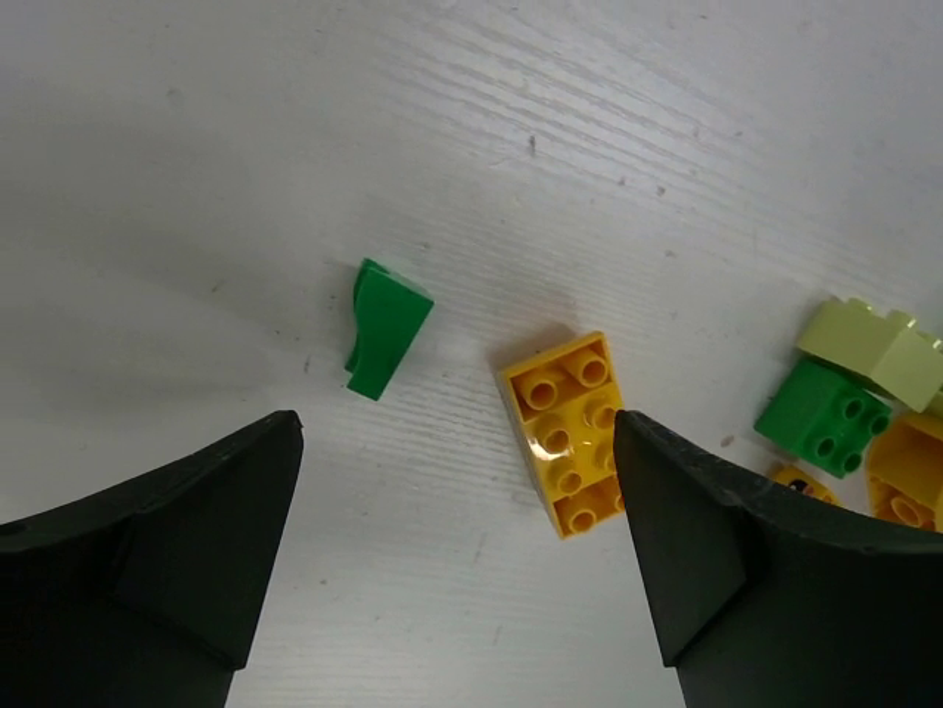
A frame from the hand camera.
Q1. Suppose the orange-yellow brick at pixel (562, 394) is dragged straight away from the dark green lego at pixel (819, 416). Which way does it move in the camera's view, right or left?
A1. Left

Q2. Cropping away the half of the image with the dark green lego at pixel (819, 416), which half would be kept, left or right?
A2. Left

